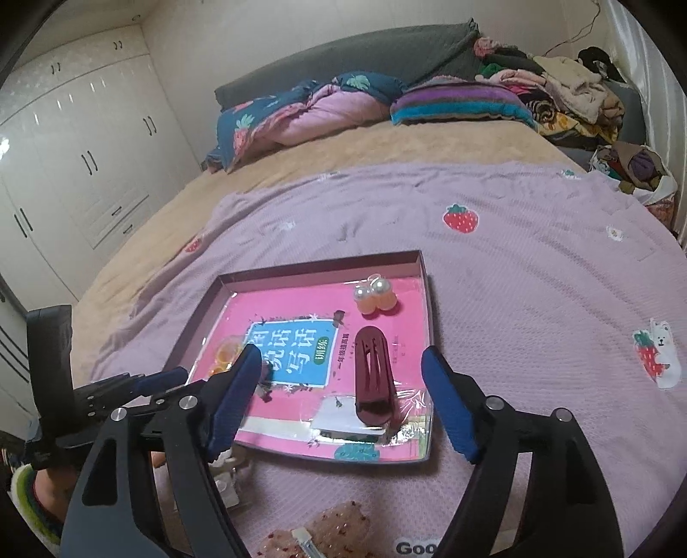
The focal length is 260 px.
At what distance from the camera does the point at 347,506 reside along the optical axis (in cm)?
14.6

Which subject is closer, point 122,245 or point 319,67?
point 319,67

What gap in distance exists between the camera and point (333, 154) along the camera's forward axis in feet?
2.771

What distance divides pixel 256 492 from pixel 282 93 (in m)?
1.582

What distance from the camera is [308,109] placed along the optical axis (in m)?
1.084

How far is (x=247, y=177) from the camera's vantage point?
0.995m

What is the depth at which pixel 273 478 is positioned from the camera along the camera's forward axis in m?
0.183

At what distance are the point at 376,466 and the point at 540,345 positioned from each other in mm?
188

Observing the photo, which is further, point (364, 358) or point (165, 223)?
point (165, 223)

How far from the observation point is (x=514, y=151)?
1.763 feet

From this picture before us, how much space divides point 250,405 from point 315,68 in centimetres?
209.6

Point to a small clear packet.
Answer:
(344, 419)

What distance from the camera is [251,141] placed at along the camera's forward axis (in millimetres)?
1127

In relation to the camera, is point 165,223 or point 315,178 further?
point 165,223

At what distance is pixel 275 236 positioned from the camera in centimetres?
47.7

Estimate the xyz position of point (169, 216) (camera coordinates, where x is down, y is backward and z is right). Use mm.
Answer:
(-304, -1012, -800)

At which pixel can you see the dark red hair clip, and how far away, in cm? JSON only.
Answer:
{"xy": [374, 380], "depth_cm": 21.2}

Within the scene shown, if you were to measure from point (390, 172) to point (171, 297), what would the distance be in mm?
538

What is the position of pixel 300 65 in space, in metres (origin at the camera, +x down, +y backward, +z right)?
(-1.632, -1.464, -0.308)
